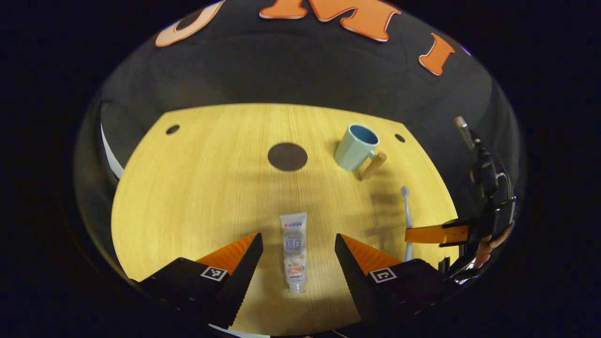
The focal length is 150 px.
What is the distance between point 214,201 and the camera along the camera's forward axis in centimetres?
23.2

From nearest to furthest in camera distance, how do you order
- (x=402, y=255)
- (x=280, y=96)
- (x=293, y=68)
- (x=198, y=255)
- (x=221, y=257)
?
1. (x=221, y=257)
2. (x=198, y=255)
3. (x=402, y=255)
4. (x=293, y=68)
5. (x=280, y=96)

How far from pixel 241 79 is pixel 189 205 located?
41.0 cm

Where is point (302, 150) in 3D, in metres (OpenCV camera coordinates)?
(0.005, -0.055, 0.339)

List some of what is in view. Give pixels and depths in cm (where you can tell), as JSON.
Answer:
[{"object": "coaster", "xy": [287, 156], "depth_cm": 32.2}, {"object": "cup", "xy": [354, 146], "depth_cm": 27.0}, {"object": "toothpaste", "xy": [293, 251]}]

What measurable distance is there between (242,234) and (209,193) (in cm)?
10.6

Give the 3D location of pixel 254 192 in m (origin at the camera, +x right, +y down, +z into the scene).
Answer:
(-0.081, 0.041, 0.259)

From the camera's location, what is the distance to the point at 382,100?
0.438m

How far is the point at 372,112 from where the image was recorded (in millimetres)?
504

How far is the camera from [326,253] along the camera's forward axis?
0.209 m

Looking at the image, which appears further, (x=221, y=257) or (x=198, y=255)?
(x=198, y=255)

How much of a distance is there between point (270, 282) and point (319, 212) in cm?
16.2

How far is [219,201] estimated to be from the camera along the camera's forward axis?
23.5cm

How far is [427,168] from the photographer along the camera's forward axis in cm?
40.8

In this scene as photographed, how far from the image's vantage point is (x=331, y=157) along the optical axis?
34.0 cm

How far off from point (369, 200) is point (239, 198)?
0.255 meters

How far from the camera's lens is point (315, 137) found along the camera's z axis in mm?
378
